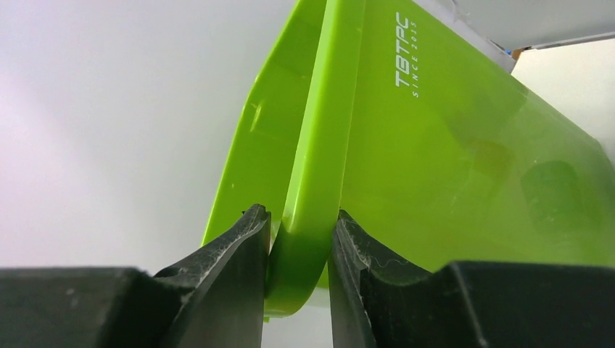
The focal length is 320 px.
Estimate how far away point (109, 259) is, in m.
0.489
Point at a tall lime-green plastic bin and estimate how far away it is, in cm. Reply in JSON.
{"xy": [394, 130], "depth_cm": 19.0}
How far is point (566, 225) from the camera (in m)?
0.277
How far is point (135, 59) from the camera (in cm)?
43.8
